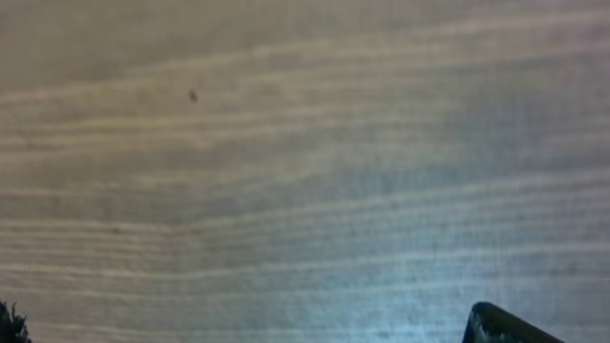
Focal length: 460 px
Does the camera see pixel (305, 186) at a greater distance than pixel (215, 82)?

No

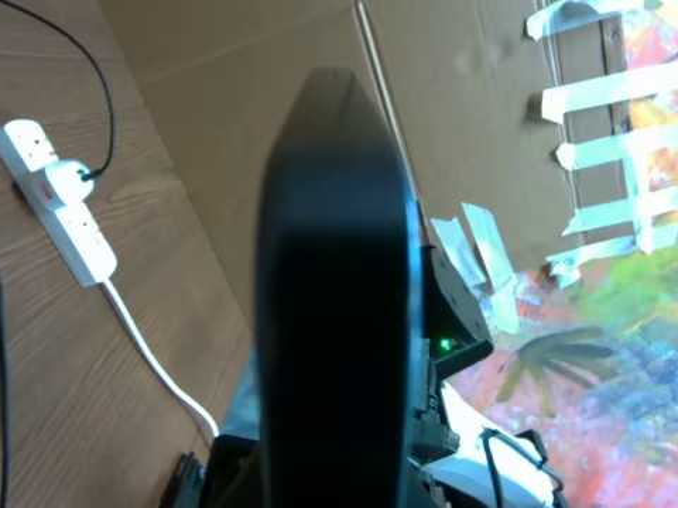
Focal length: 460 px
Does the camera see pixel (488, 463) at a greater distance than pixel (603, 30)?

No

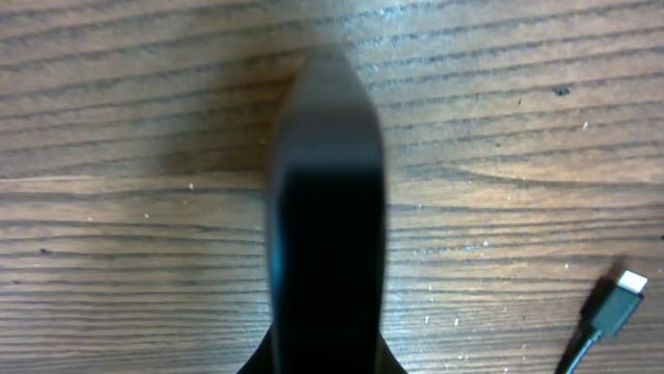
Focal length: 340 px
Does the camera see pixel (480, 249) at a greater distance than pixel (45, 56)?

Yes

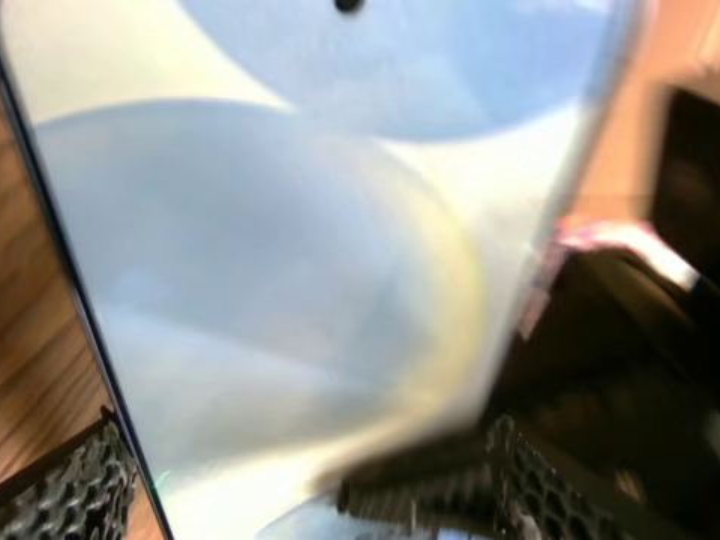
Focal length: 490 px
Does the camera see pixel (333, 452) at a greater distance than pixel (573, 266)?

No

